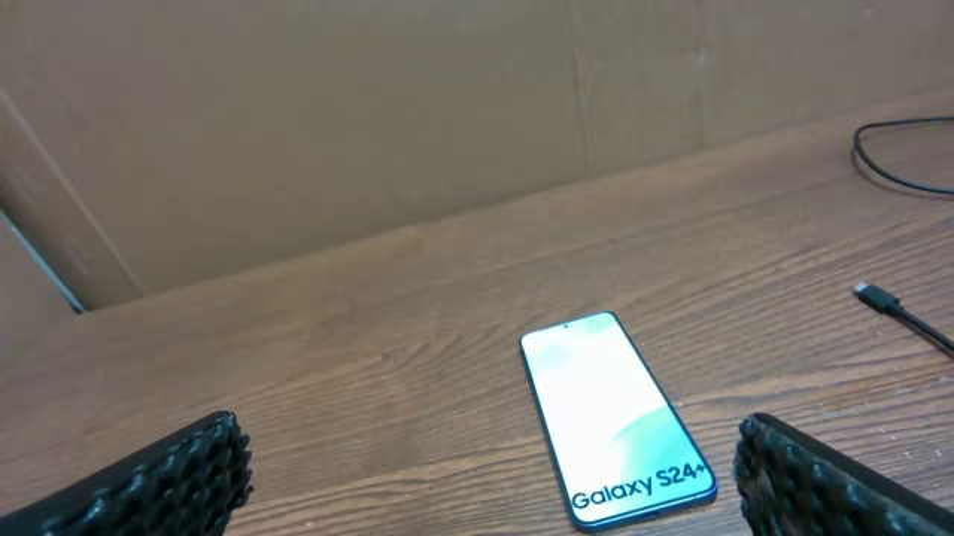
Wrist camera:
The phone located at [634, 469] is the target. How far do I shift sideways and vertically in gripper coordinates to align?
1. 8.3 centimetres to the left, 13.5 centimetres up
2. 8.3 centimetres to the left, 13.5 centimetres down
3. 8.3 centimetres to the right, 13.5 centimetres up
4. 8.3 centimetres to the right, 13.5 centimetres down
4

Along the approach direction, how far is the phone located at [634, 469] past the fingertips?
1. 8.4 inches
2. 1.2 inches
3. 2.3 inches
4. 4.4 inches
4

